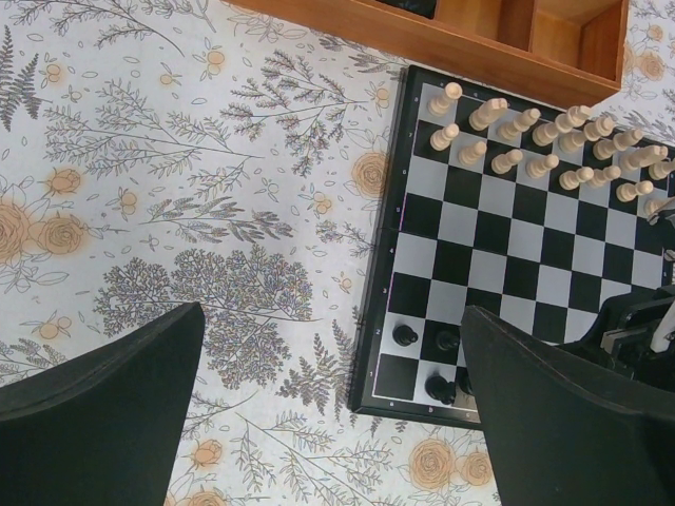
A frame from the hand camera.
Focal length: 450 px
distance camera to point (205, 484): 0.32 meters
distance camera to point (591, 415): 0.07 meters
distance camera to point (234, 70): 0.36 meters
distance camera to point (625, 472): 0.06 meters
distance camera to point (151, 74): 0.35 meters
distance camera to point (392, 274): 0.35 meters
